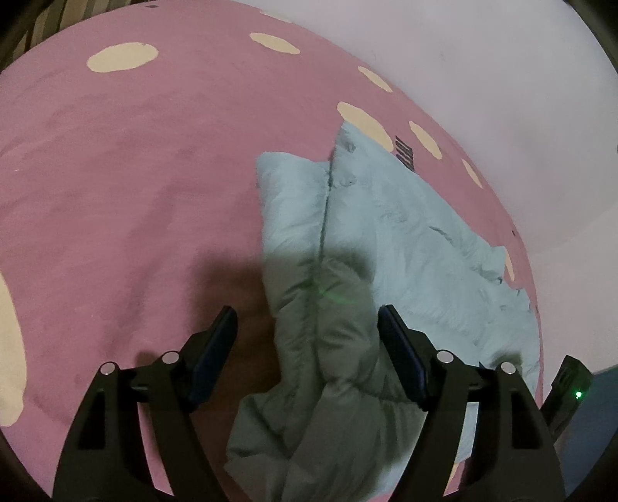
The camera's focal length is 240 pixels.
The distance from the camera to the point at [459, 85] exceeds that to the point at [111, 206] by 37.1cm.
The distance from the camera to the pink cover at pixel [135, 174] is 11.4cm.
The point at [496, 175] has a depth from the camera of 62.8cm.
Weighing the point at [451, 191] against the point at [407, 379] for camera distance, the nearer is the point at [407, 379].
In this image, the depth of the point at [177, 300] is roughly 11.0cm.
